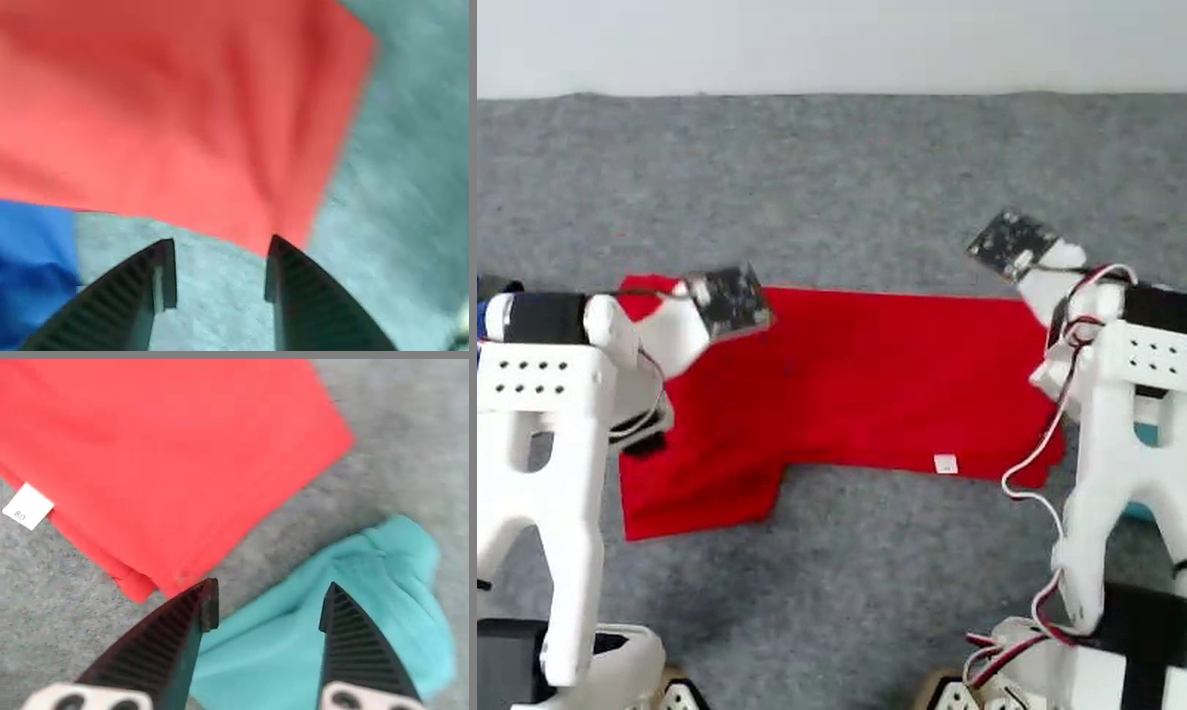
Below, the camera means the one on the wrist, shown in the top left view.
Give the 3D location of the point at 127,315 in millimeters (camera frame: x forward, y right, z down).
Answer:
(97, -23, 30)

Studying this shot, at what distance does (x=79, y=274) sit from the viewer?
224mm

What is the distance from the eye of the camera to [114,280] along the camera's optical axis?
0.109 meters

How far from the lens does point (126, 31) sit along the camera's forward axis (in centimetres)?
18.2

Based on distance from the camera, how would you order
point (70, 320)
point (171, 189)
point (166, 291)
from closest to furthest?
1. point (70, 320)
2. point (166, 291)
3. point (171, 189)

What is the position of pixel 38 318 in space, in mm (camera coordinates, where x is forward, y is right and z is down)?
(205, -91, 67)

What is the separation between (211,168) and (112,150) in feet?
0.148

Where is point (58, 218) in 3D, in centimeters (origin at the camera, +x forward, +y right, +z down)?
(20.9, -8.4, 2.1)

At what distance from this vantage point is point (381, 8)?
0.182 meters

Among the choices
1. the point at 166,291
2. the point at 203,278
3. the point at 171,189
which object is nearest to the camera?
the point at 166,291

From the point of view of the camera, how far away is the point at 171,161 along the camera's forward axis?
19.8 cm

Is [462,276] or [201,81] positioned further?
[462,276]

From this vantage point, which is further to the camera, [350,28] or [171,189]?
[171,189]

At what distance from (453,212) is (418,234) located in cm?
1.8

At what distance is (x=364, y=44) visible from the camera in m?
0.186

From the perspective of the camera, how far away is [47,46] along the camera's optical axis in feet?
0.577

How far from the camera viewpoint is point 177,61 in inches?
7.37

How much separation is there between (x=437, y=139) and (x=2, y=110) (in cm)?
18.1

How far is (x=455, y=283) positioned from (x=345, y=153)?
0.278 ft

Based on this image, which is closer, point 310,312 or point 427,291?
point 310,312

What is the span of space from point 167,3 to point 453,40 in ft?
0.375

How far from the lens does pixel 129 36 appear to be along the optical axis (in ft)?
0.599

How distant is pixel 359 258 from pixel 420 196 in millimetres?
40
